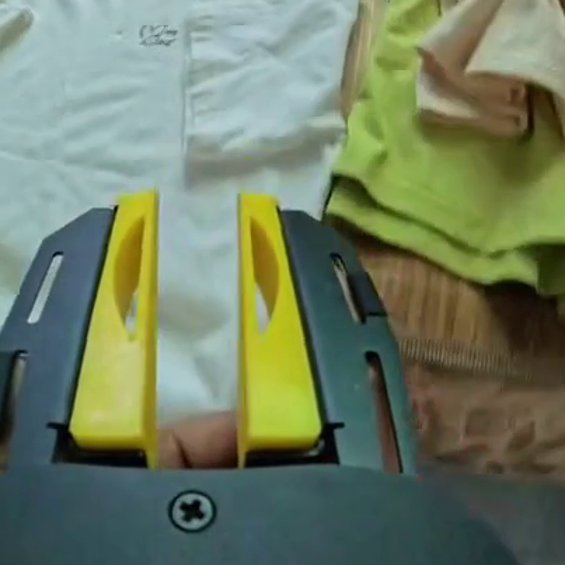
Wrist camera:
The distance from the camera to the surface at 424,52 comes out to 240 mm.
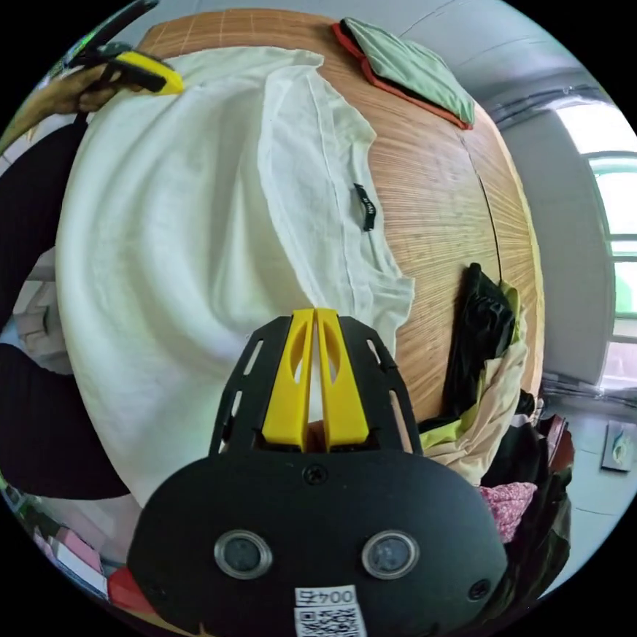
The distance from the camera to the surface at 216,329 comes out to 148 mm.
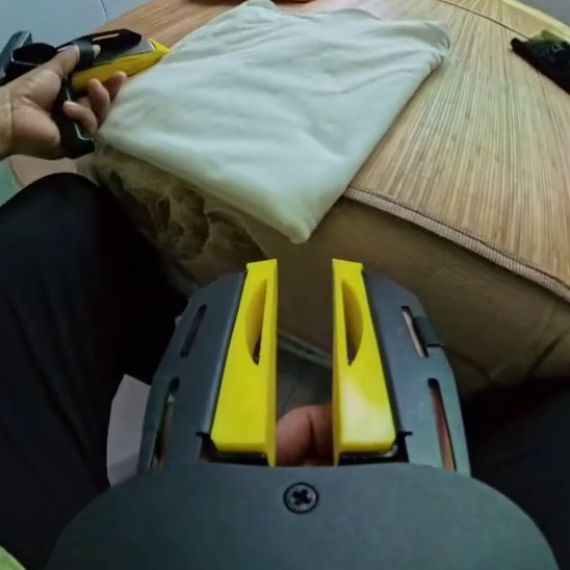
The distance from the camera to the surface at 330,208 comes out to 176 mm.
